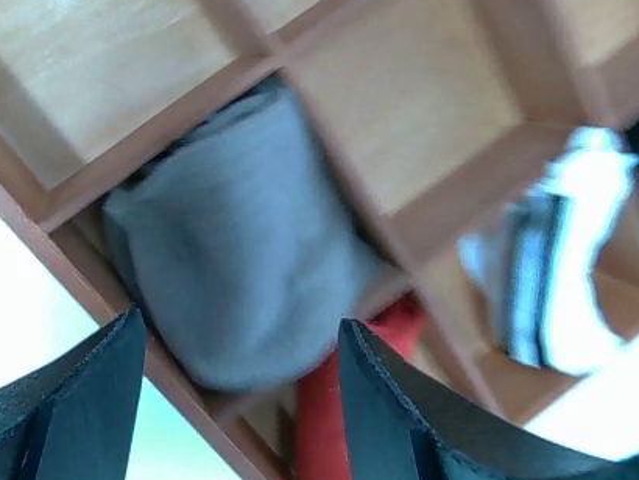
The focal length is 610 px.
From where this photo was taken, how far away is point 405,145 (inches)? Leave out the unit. 9.6
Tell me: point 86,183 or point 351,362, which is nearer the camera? point 351,362
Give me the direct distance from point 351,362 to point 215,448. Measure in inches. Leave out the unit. 3.5
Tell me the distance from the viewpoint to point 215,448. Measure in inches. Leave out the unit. 7.7
